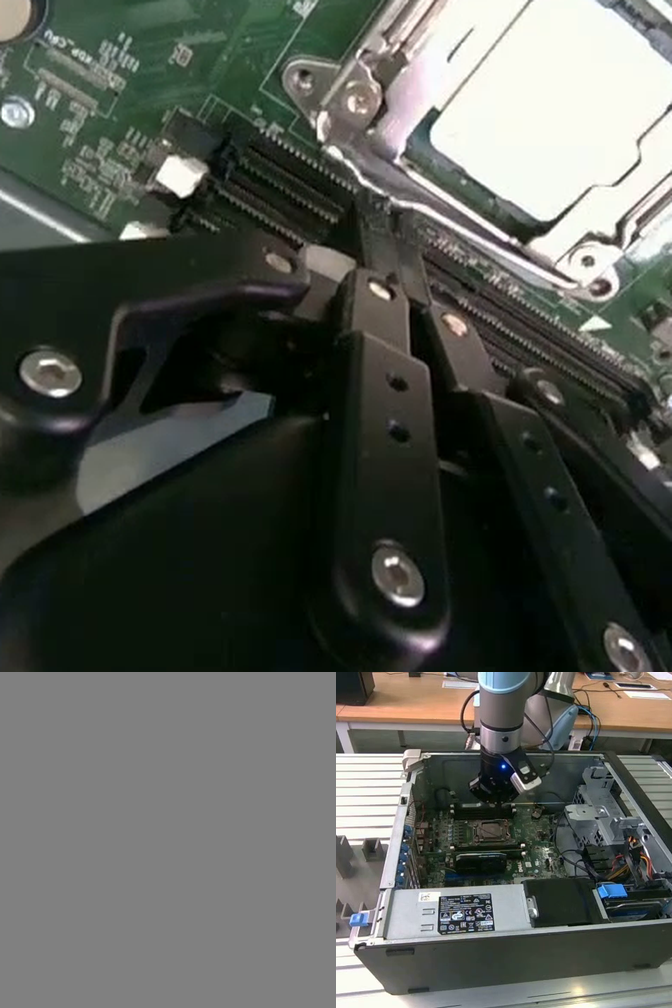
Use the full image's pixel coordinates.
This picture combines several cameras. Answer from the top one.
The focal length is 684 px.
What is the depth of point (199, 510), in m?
0.07
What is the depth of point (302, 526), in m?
0.07
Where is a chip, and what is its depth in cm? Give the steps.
Location: (563, 84)
Edges: (492, 190), (628, 24)
Size in pixels = √((628 - 492)² + (190 - 24)²) = 215 px
Real size ≈ 4.3 cm
Distance = focal length × real size / size in pixels = 684 × 4.3 / 215 = 13.7 cm
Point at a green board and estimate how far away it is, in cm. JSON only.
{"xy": [195, 26], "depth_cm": 14.9}
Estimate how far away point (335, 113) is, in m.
0.15
